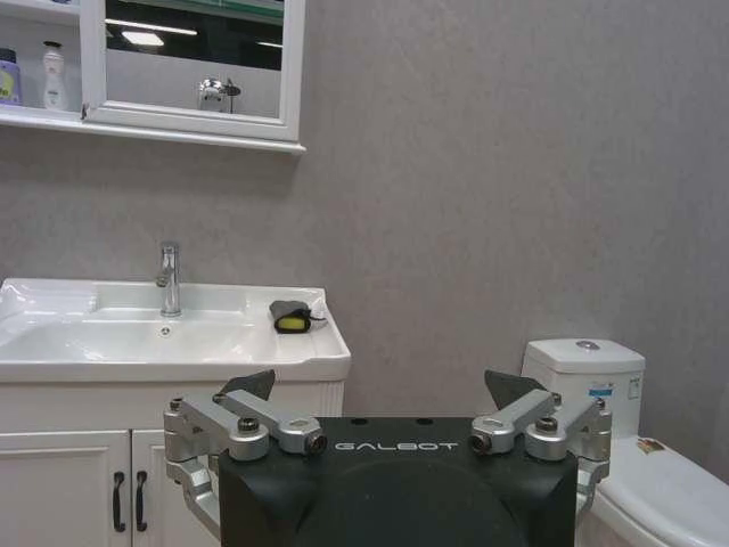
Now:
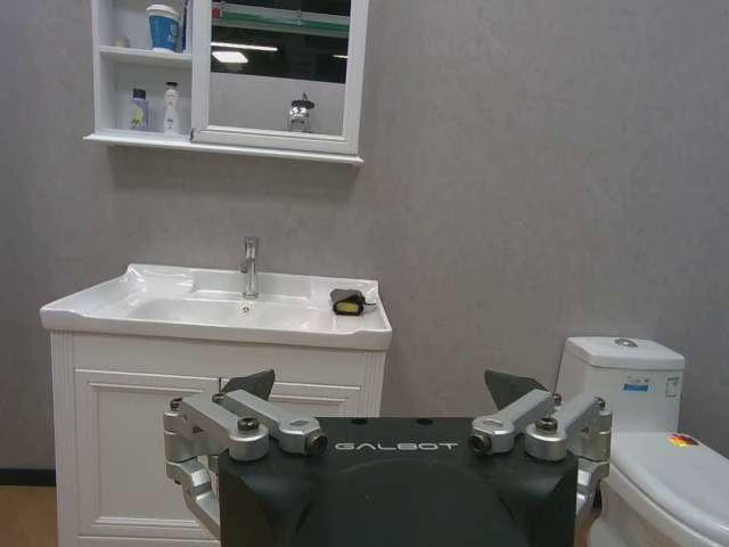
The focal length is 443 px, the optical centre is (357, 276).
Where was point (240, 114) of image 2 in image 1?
[149, 88]
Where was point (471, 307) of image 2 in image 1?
[428, 314]
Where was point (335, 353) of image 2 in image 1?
[281, 389]
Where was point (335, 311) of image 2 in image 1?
[277, 329]
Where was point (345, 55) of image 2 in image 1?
[280, 20]
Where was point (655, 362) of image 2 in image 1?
[618, 365]
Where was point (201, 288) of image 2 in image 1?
[105, 306]
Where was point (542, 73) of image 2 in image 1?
[501, 54]
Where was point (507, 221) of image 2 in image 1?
[465, 218]
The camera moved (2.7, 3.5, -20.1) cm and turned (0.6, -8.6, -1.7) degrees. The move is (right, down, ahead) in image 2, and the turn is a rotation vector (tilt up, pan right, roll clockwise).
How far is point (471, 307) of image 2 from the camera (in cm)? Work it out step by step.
In image 1: (428, 314)
Lens distortion: small
Without the rotation = (428, 314) rotated by (-0.6, 8.6, 1.7) degrees = (497, 323)
Parallax in x = 497 − 471 = 26 px
Pixels from centre = 497 − 357 = 140 px
Depth = (focal length × move right − pixels from centre × move ahead) ÷ parallax = (443 × 2.7 − 140 × (-20.1)) ÷ 26 = (1196.1 − (-2814)) ÷ 26 = 4010.1 ÷ 26 = 154.2 cm
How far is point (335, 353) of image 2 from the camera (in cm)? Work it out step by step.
In image 1: (281, 389)
Lens distortion: small
Without the rotation = (281, 389) rotated by (-0.6, 8.6, 1.7) degrees = (345, 391)
Parallax in y = 391 − 353 = 38 px
Pixels from centre = 391 − 276 = 115 px
Depth = (focal length × move down − pixels from centre × move ahead) ÷ parallax = (443 × 3.5 − 115 × (-20.1)) ÷ 38 = (1550.5 − (-2311.5)) ÷ 38 = 3862 ÷ 38 = 101.6 cm
